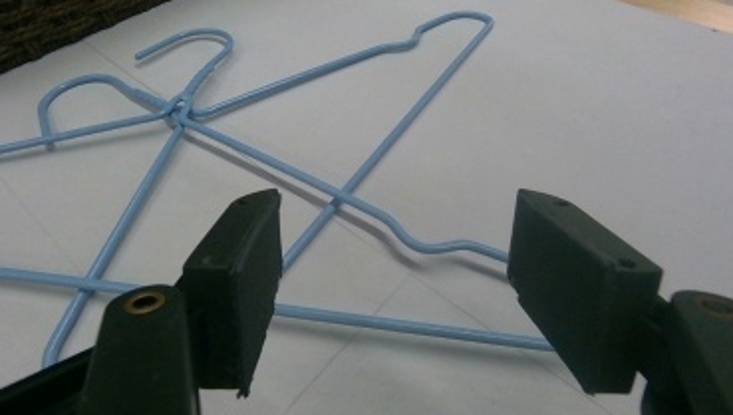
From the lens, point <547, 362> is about 160 millimetres away.
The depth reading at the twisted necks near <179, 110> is 246 millimetres.
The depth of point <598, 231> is 82 millimetres.
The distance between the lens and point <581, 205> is 207 millimetres.
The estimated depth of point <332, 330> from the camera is 167 millimetres.
